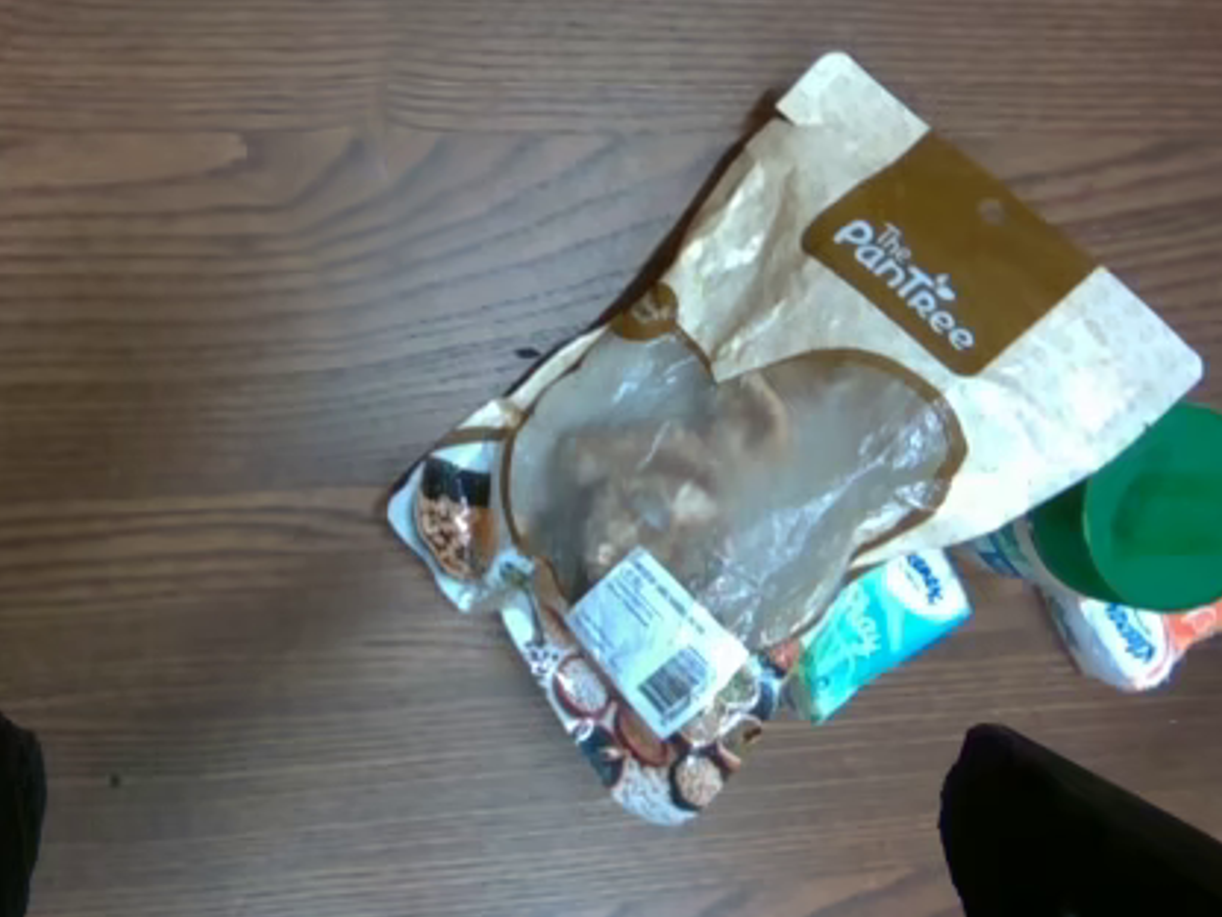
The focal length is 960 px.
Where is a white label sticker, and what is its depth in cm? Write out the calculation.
Position in the image: (668, 656)
Edges: (595, 585), (711, 701)
Size in pixels = sqrt((711 - 595)**2 + (701 - 585)**2) = 164 px
Actual size ~ 4.9 cm
Distance = focal length * actual size / size in pixels = 960 * 4.9 / 164 = 28.7 cm
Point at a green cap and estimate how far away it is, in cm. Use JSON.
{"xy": [1150, 533], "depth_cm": 28.7}
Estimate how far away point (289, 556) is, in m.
0.331
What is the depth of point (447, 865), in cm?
34.2
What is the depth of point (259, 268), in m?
0.327
